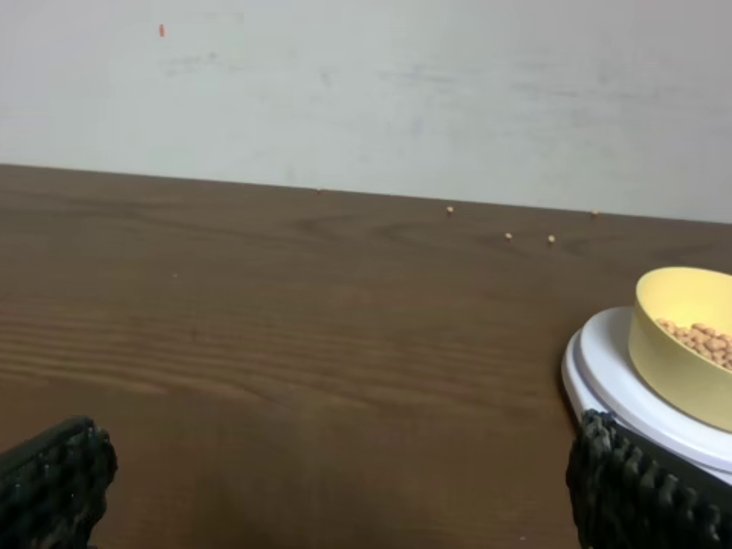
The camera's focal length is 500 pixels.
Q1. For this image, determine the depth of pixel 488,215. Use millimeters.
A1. About 596 mm.

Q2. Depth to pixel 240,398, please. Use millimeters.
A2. About 315 mm.

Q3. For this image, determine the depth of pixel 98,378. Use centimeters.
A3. About 31.4 cm.

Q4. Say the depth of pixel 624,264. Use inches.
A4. About 20.6 in.

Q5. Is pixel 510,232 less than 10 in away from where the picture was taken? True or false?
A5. False.

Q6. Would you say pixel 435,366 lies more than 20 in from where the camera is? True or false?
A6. False.

